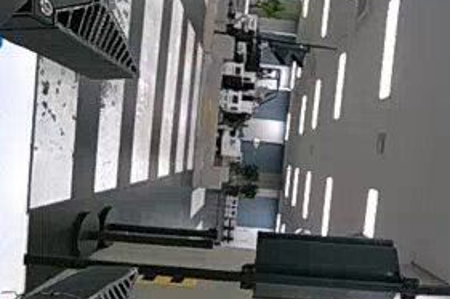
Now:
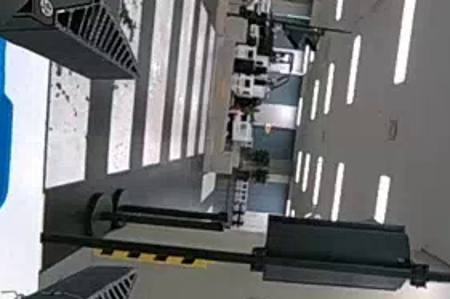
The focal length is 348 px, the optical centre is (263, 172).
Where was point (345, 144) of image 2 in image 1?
[333, 158]
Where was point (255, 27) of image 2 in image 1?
[242, 45]
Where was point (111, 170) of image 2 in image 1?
[98, 188]
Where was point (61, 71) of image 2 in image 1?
[48, 89]
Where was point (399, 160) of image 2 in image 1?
[387, 173]
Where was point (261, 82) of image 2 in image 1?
[249, 97]
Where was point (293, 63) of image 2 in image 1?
[281, 79]
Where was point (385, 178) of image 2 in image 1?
[373, 192]
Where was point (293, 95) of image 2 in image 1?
[281, 110]
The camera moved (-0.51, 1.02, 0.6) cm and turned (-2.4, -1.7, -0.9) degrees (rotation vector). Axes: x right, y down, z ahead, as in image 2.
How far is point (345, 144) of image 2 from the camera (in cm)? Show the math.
In image 1: (333, 158)
Lens distortion: small
Corrected for the turn = (333, 158) rotated by (2.4, 1.7, 0.9) degrees = (344, 144)
Parallax in x = 344 − 345 = -1 px, too small to triangulate
Depth by eye ≈ 649.8 cm
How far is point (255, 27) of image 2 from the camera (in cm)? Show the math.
In image 1: (242, 45)
Lens distortion: small
Corrected for the turn = (242, 45) rotated by (2.4, 1.7, 0.9) degrees = (254, 28)
Parallax in x = 254 − 255 = -1 px, too small to triangulate
Depth by eye ≈ 893.9 cm
